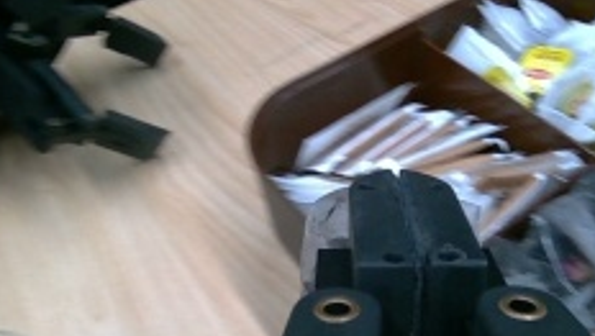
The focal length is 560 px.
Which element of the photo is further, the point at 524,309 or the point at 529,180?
the point at 529,180

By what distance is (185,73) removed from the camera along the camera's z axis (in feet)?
1.350

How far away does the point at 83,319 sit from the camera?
28.5 cm

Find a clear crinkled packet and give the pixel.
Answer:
(321, 229)

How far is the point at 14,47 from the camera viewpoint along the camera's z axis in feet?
1.027

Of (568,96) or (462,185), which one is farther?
(568,96)

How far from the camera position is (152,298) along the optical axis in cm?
28.7

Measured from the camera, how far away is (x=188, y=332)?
0.891 feet

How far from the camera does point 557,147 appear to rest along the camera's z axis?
254mm

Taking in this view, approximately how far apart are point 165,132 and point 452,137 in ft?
0.560

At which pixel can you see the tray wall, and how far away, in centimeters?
[321, 93], 28.9 centimeters

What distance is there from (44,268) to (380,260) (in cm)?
27.4

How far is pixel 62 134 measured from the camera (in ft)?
1.003

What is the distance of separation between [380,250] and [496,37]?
0.277 meters

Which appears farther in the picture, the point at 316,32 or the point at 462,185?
the point at 316,32

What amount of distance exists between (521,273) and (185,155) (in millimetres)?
215

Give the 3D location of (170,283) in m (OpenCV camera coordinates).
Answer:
(-0.064, 0.059, 0.292)

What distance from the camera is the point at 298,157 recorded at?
28.6cm

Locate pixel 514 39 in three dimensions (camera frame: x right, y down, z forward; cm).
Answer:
(12.5, -7.4, 31.1)
